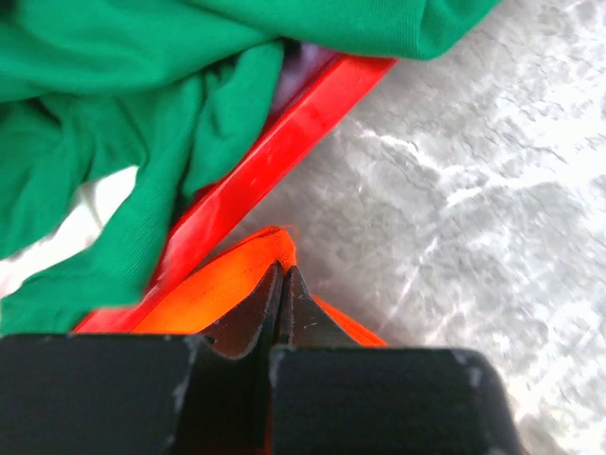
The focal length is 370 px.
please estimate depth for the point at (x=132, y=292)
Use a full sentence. In camera coordinates, the point at (x=132, y=292) has a depth of 4.3 in.
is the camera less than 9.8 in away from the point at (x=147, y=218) Yes.
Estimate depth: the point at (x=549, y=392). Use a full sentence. The camera is separated from the point at (x=549, y=392) by 9.7 in.
